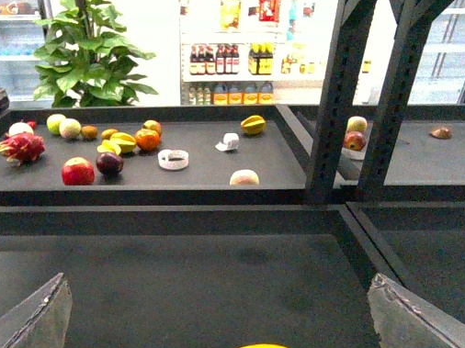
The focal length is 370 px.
**Would a 0.2 meters slot accommodate the red fruit at column 23, row 146 widthwise? Write 1 for yes and 0 for no.**
1

**How far off is the red fruit at column 23, row 146 from whoever took this picture? No need to be exact.**
1.3 meters

